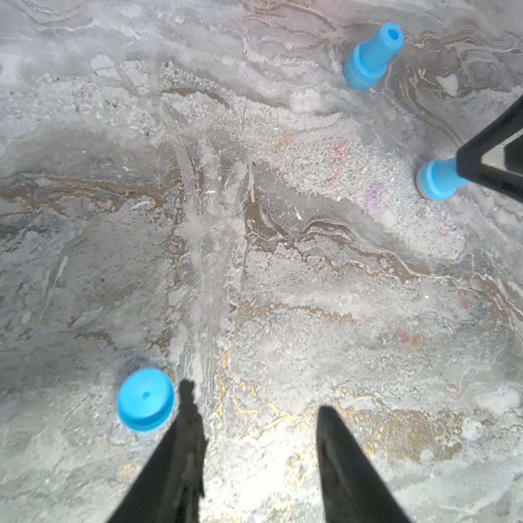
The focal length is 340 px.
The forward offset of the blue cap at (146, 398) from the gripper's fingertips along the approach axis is 49 mm.
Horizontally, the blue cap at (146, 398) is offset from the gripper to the left.
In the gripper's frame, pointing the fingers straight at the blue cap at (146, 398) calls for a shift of 54 mm to the left and 50 mm down.
